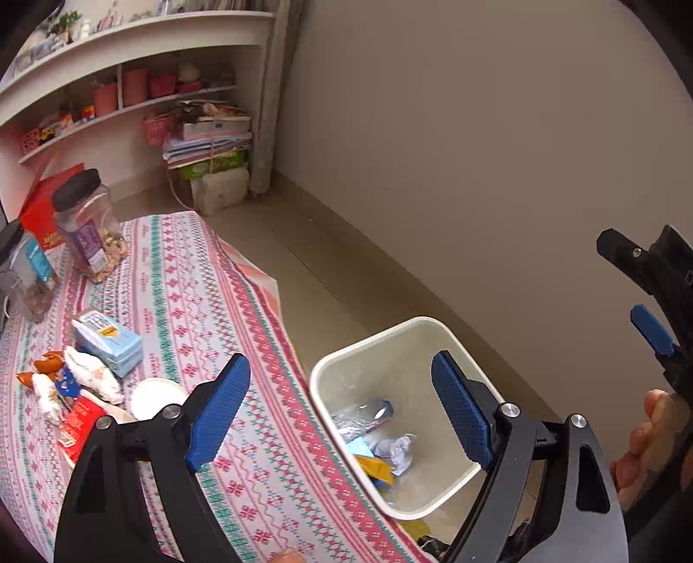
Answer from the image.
Of point <311, 232> and point <428, 467>, the shallower in depth is point <428, 467>.
Of point <445, 85> and the bin located at <347, 360>, the shallower in depth is the bin located at <347, 360>.
Of point <403, 491> and point <252, 409>, the shallower in depth is point <252, 409>.
Of point <147, 409> and point <249, 186>, the shallower in depth is point <147, 409>.
As the crow flies, point <249, 186> to the bin located at <347, 360> is 86 cm.
Measured in 3D, the distance from point <311, 232> to point <445, 85> is 63 cm.
